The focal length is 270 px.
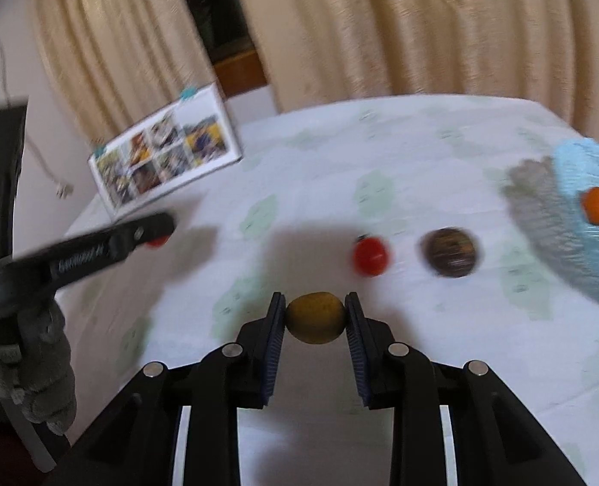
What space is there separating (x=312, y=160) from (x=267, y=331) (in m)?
0.292

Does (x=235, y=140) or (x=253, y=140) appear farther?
(x=253, y=140)

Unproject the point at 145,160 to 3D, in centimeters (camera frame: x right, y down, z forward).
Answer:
(-27.7, -14.6, 40.0)

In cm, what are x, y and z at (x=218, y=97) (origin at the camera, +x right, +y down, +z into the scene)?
(-13.7, -24.0, 37.8)

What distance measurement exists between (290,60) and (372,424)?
0.730 meters

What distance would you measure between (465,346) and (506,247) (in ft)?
0.304

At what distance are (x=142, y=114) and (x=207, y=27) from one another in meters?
0.567

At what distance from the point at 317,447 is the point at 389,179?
0.827ft

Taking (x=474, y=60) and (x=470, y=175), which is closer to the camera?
(x=470, y=175)

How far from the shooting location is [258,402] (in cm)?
6.6

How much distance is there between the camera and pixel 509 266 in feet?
0.495

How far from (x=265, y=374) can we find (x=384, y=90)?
756mm

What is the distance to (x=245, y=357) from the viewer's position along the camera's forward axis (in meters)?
0.077

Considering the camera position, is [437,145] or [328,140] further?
[328,140]

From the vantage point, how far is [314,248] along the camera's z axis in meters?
0.228

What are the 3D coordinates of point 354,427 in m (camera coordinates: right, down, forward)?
(0.029, 0.104, 0.120)

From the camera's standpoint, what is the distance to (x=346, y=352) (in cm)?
15.6

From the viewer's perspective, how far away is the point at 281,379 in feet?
0.508

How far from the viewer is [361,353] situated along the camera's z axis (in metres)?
0.082

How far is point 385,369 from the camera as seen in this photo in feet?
0.237

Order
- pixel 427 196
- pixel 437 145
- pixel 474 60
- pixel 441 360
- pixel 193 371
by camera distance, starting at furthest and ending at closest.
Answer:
pixel 474 60, pixel 437 145, pixel 427 196, pixel 441 360, pixel 193 371

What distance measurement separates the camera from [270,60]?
20.84 inches

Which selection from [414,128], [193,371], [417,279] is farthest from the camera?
[414,128]
